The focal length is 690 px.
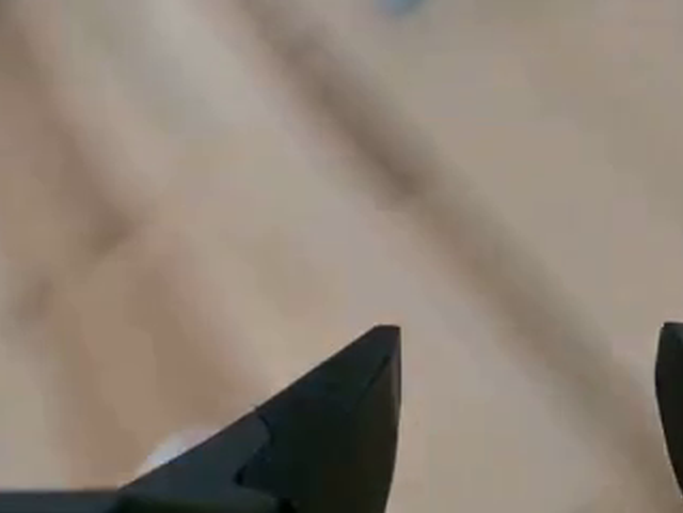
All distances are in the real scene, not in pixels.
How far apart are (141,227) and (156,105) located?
0.251ft

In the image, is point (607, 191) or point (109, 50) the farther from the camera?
point (109, 50)

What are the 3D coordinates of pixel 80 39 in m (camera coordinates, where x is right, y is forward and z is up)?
(-0.159, 0.459, 0.136)

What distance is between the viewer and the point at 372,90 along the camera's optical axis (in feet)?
1.170

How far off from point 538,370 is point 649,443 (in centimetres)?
5.1

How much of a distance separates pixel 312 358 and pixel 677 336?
0.232 m

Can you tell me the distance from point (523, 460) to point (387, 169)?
0.493 feet

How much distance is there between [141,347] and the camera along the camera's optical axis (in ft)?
1.157

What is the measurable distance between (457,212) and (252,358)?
114mm

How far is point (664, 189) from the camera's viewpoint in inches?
9.08

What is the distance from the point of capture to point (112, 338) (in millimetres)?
362

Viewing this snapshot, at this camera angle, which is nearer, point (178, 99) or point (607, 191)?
point (607, 191)

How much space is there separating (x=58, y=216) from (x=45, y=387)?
0.096m

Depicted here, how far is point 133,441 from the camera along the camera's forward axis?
335 mm

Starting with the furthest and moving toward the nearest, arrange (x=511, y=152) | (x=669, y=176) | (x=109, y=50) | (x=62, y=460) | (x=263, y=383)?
(x=109, y=50) > (x=62, y=460) > (x=263, y=383) > (x=511, y=152) > (x=669, y=176)

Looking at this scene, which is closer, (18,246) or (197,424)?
(197,424)

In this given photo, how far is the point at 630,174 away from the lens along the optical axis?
238 mm

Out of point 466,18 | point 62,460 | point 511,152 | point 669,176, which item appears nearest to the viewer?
point 669,176

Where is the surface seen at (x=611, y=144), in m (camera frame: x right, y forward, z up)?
(0.102, 0.245, 0.042)

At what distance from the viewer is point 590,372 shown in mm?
262

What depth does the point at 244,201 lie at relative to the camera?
36.2 centimetres

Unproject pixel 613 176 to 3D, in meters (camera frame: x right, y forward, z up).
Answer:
(0.100, 0.240, 0.029)

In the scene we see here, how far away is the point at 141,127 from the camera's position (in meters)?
0.409
